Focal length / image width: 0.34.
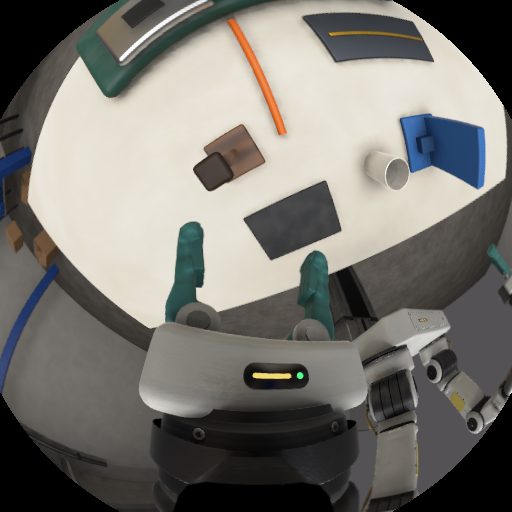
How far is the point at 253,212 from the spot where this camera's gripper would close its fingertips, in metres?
0.268

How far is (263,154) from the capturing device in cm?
29.5

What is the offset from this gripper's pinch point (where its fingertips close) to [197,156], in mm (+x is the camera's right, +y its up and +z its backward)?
(-116, 191, -171)

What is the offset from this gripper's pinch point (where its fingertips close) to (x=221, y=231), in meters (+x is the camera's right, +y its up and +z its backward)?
(-0.082, 0.052, -0.284)

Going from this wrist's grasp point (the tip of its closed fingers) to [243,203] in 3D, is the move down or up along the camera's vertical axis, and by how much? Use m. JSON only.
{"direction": "up", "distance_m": 0.107}

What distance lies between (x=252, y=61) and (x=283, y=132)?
0.506ft

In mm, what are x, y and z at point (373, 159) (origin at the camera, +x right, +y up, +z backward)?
(232, 190, -253)

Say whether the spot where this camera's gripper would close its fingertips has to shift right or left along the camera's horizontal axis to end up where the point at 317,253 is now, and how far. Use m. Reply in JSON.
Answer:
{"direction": "right", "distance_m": 0.043}

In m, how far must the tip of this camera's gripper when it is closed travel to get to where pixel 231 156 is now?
0.159

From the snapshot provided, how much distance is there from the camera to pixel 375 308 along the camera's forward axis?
2183 millimetres

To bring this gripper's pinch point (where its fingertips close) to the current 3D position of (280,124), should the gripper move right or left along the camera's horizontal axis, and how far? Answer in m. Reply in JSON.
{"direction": "right", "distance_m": 0.043}

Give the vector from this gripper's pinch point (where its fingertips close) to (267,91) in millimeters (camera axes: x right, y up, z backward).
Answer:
(20, 274, -81)

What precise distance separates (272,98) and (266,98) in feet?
0.034

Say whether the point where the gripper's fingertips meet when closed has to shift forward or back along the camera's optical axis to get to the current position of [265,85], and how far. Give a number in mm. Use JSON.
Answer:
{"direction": "forward", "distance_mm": 73}

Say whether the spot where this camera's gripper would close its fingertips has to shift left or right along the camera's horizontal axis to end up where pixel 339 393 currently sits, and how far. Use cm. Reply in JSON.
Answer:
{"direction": "right", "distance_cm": 2.6}

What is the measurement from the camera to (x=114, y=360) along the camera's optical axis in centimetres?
283.5

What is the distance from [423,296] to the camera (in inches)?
83.38

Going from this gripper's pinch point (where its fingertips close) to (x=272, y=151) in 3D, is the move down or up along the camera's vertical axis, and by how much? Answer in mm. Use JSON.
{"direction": "up", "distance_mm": 193}

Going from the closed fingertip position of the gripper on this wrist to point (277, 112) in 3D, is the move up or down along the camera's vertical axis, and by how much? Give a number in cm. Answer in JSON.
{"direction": "up", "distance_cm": 24.3}
